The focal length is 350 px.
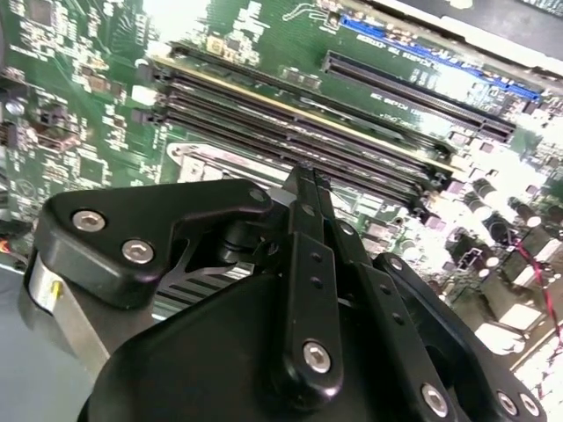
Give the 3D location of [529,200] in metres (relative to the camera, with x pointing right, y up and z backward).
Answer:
(0.129, 0.004, -0.178)

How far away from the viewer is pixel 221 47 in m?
0.16

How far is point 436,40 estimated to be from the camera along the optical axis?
87mm

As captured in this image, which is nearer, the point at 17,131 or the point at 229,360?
the point at 229,360

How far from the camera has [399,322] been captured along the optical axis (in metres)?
0.08

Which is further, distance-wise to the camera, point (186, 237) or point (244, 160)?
point (244, 160)

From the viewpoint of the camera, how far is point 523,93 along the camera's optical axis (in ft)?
0.47

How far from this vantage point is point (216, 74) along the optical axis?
0.465 ft

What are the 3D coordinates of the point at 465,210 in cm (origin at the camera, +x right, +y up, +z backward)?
(9.9, -0.1, -18.5)

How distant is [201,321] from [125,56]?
0.15m

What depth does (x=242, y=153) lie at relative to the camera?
0.591 feet

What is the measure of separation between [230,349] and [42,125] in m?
0.17

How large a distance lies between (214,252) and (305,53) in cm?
10.1

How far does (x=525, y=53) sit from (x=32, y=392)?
0.25 metres

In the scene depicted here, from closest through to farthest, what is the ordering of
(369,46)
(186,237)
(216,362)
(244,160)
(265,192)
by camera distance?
1. (216,362)
2. (186,237)
3. (265,192)
4. (369,46)
5. (244,160)

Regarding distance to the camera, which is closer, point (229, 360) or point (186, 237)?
point (229, 360)

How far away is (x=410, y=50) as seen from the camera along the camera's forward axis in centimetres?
15.0

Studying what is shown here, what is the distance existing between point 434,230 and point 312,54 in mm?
114

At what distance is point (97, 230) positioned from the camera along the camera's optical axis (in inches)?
2.77

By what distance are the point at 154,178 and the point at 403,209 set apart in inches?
5.44

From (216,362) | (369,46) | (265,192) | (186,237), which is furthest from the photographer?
(369,46)

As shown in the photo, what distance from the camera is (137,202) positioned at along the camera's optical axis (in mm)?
83

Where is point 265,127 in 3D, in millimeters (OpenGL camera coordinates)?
(-7, 40, -170)
